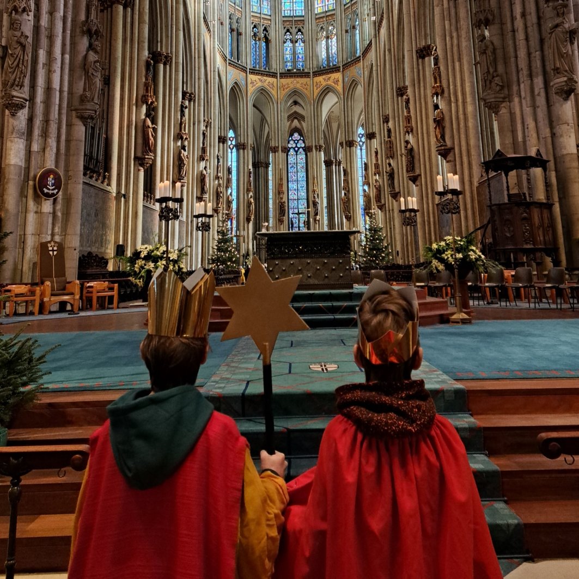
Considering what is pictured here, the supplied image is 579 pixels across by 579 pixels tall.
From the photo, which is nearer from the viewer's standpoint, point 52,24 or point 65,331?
point 65,331

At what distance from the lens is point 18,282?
26.4 feet

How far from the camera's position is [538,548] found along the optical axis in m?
1.54

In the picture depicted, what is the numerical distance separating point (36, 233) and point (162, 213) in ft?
12.2

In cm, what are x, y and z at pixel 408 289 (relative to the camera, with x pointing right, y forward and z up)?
(33, 102, 0)

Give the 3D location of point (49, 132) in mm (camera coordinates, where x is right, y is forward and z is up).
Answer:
(-5668, 8758, 3723)

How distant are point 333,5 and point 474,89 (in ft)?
71.5

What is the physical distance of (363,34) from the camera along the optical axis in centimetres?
2381

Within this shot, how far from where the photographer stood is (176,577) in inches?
31.5

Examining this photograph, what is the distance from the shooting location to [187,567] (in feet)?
2.61

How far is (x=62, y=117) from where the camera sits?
9070mm

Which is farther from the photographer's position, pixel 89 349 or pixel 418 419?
pixel 89 349

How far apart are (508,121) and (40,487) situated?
11519 mm

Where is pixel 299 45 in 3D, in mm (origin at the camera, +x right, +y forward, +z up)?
(724, 27359, 18029)

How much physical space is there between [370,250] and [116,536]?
48.6 feet

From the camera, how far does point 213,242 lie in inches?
814

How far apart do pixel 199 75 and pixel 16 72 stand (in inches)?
494

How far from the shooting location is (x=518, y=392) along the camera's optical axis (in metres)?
2.25

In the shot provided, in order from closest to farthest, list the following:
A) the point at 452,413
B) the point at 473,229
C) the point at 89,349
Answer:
the point at 452,413
the point at 89,349
the point at 473,229

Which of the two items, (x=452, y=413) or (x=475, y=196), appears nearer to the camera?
(x=452, y=413)

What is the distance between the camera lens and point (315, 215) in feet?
59.7

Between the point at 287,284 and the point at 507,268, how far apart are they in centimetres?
966

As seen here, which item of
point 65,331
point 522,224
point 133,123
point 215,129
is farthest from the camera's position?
point 215,129
